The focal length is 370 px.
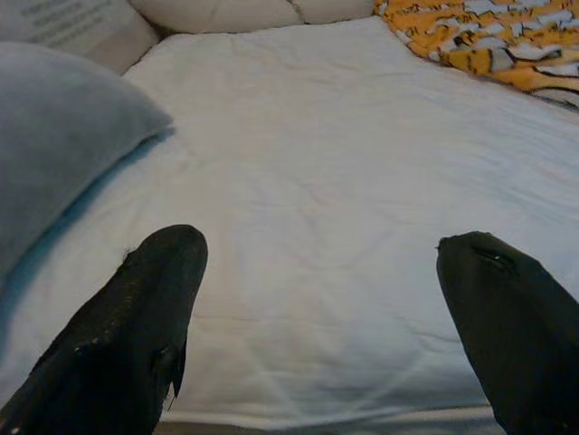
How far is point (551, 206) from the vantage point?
393 mm

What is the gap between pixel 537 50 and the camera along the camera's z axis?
0.63 m

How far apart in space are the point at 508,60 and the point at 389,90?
21.1 centimetres

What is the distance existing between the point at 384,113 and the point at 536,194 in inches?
10.21

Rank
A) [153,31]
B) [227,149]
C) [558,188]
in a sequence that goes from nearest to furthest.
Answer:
1. [558,188]
2. [227,149]
3. [153,31]

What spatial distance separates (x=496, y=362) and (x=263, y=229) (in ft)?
1.00

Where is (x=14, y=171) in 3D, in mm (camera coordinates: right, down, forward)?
(-245, -46, 322)

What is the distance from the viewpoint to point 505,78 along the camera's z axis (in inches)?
25.58

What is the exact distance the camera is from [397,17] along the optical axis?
1.06 meters

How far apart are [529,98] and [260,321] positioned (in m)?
0.60

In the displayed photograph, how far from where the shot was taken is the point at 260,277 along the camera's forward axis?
13.01 inches

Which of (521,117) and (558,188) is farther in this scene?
(521,117)

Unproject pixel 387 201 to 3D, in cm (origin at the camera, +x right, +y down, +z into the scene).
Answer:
(10.2, -2.4, 40.5)

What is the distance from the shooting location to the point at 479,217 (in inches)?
14.99

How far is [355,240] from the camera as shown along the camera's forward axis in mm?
361

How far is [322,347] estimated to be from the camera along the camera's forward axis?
30.1 centimetres

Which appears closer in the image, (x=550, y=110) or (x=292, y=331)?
(x=292, y=331)

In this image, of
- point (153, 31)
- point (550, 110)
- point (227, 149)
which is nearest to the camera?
point (227, 149)

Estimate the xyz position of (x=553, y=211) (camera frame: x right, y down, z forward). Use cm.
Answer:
(27.2, -1.4, 38.6)

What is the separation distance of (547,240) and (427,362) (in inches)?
6.94

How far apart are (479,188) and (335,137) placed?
0.20 m

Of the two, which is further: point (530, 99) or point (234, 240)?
point (530, 99)

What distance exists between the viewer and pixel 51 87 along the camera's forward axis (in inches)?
14.88
